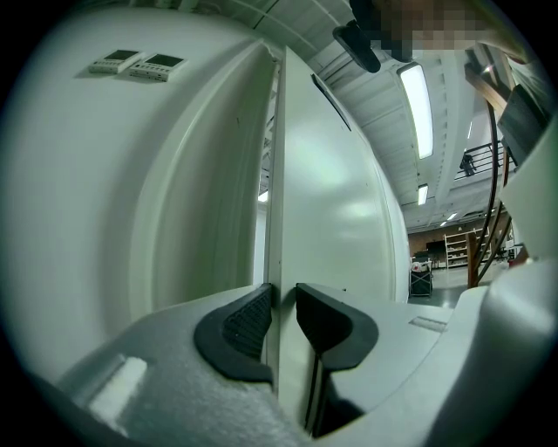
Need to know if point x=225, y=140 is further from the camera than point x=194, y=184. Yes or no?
yes
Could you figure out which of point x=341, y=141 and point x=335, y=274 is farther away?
point x=341, y=141
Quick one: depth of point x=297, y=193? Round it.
approximately 13 cm
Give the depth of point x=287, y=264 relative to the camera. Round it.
approximately 12 cm
